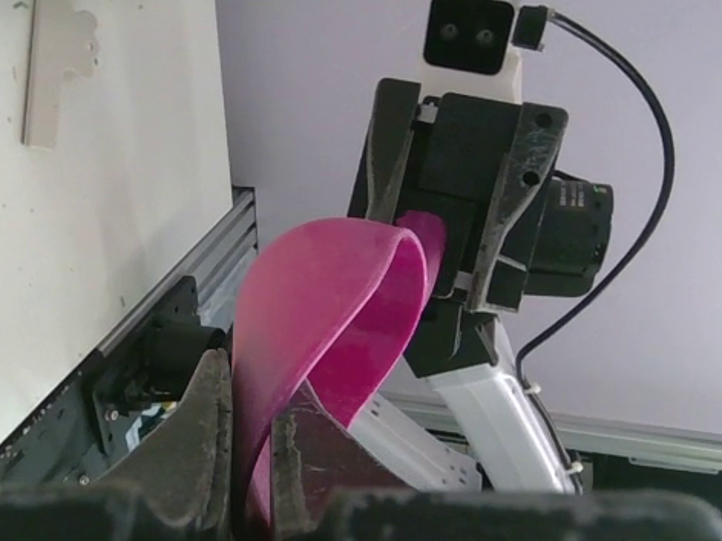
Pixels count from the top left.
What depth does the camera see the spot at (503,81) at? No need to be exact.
14 inches
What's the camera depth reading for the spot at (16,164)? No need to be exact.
15 inches
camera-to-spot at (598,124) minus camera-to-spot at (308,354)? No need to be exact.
24 inches
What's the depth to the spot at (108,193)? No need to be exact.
19 inches
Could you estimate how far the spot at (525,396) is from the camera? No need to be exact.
20 inches
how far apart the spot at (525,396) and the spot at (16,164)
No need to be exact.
15 inches
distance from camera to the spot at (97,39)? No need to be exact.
18 inches
